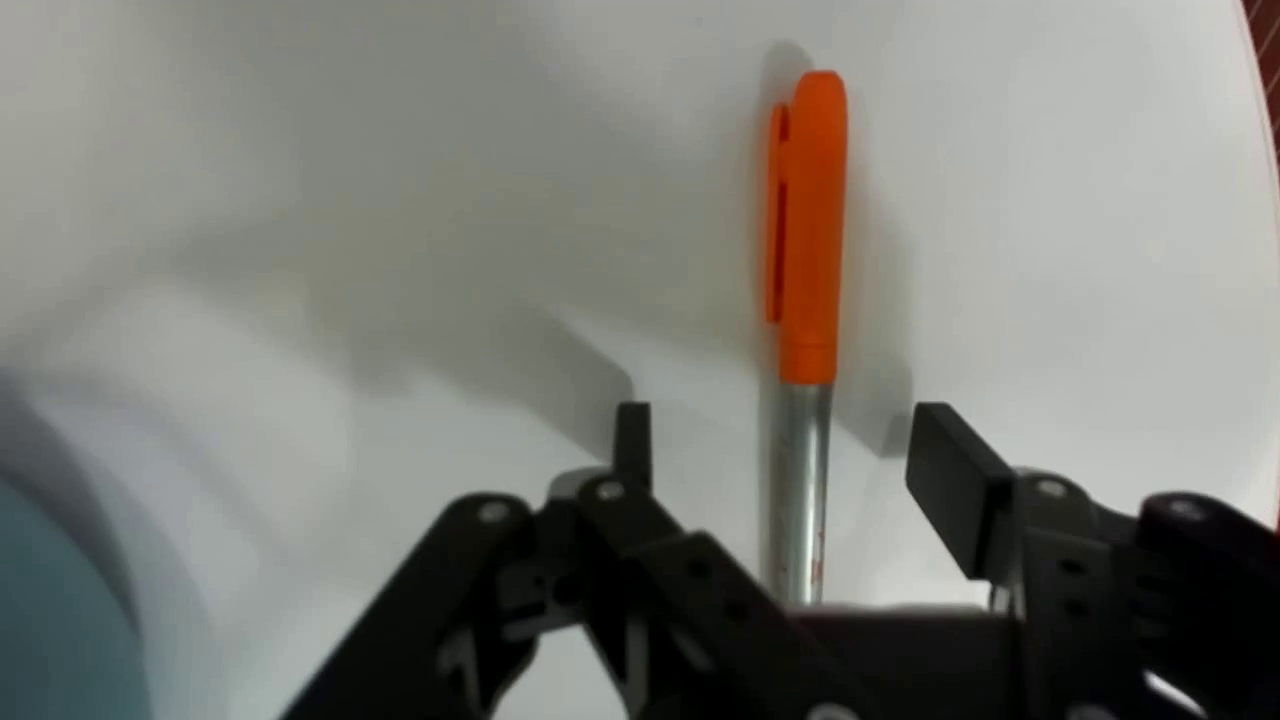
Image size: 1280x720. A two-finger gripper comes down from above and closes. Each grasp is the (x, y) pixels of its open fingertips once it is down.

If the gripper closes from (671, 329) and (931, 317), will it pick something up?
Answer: Yes

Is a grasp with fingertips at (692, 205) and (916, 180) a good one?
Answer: Yes

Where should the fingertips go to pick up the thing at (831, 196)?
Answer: [[725, 367], [877, 357]]

